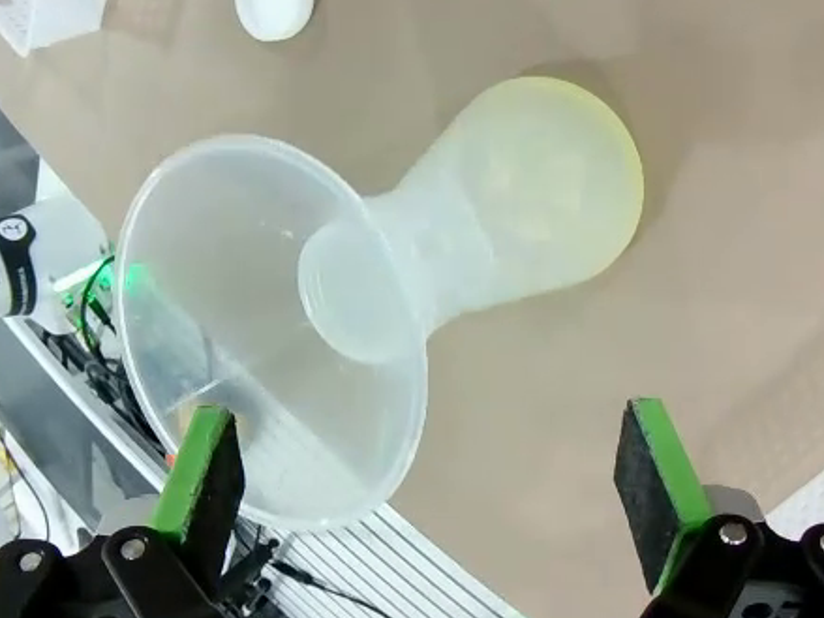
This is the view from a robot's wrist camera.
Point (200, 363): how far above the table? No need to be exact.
21 centimeters
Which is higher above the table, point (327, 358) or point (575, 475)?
point (327, 358)
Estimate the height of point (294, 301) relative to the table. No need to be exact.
17 centimeters
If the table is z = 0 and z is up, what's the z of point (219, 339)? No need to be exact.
20 centimeters
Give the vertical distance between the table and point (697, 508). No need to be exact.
23 centimeters
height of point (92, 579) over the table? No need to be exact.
29 centimeters
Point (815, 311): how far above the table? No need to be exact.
0 centimeters
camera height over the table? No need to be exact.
32 centimeters
